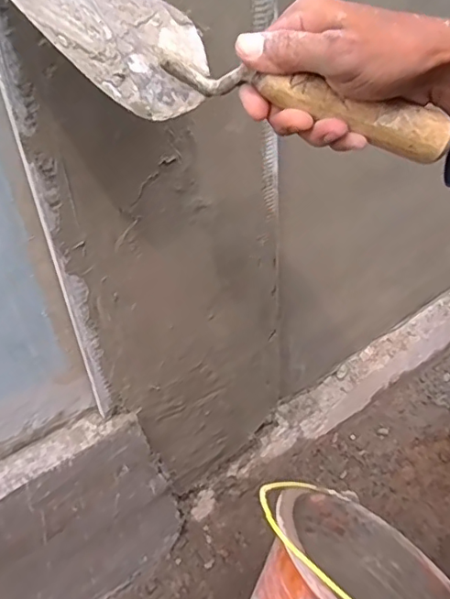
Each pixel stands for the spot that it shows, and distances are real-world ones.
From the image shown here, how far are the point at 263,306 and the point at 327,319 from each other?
0.203m

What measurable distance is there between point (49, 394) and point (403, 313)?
0.652 meters

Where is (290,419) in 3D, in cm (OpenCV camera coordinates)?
(10.3, 18.9, 87.6)

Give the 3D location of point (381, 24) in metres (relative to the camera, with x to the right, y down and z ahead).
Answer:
(0.089, -0.157, 0.284)

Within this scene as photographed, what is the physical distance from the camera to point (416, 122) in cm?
32.3

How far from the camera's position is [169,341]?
1.955ft

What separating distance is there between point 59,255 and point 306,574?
0.365 metres

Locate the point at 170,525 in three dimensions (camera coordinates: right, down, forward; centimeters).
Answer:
(-8.0, 31.7, 78.3)

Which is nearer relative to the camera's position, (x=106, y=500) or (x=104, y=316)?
(x=104, y=316)

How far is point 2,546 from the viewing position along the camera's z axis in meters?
0.593

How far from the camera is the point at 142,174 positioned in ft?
1.484

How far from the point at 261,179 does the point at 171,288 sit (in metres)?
0.150

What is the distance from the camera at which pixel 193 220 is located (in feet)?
1.703

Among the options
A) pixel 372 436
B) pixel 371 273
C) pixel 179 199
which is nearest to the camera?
pixel 179 199

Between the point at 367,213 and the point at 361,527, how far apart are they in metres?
0.410

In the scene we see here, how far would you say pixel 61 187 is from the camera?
1.366 ft

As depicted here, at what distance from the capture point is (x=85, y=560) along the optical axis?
0.700m

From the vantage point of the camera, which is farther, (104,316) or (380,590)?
(380,590)

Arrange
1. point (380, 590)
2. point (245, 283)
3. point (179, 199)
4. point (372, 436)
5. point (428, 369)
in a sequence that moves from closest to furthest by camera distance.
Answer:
1. point (179, 199)
2. point (245, 283)
3. point (380, 590)
4. point (372, 436)
5. point (428, 369)

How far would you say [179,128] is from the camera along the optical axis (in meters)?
0.443

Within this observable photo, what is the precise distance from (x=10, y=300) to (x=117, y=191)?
5.75 inches

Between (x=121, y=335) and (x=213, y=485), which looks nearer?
(x=121, y=335)

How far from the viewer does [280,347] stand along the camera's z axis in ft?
2.504
